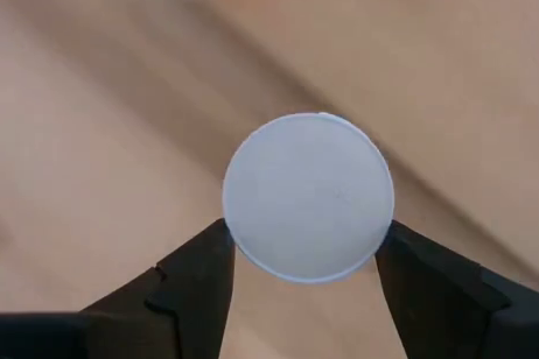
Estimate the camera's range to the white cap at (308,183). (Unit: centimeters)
9.8 centimeters

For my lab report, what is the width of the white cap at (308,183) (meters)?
0.045 meters

